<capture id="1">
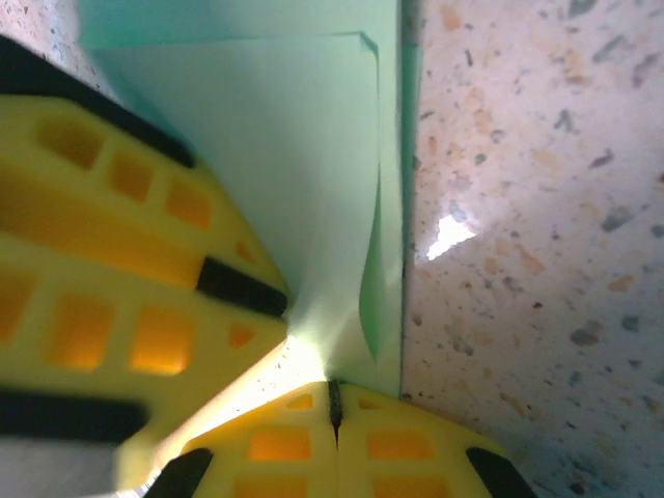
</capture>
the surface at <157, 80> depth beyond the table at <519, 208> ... 4 centimeters
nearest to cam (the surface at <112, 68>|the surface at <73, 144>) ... the surface at <73, 144>
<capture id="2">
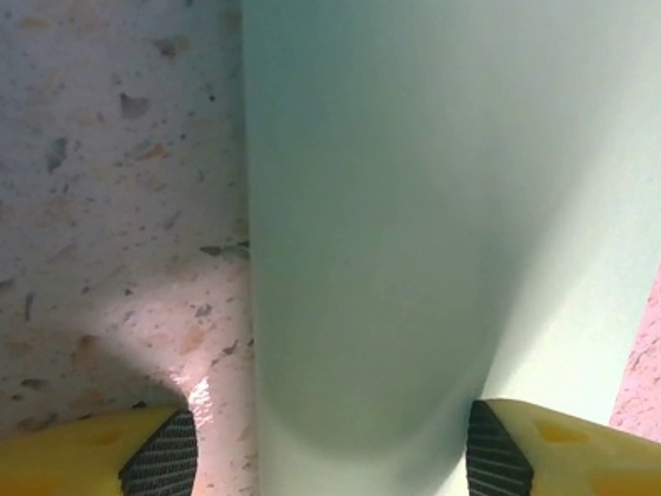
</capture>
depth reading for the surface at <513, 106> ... 9 centimeters
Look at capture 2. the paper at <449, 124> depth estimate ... 8 centimeters
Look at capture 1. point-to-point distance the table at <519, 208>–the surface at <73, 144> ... 7 centimeters
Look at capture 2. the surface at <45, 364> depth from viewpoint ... 8 centimeters
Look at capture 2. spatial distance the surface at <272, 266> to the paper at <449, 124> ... 3 centimeters
